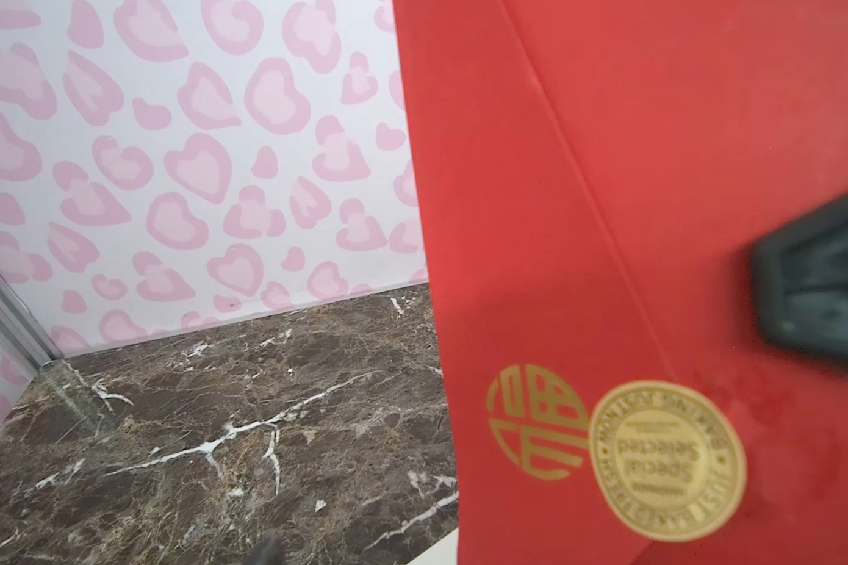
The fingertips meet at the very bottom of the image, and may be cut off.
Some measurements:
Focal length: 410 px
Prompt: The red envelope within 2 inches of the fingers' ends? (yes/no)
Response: no

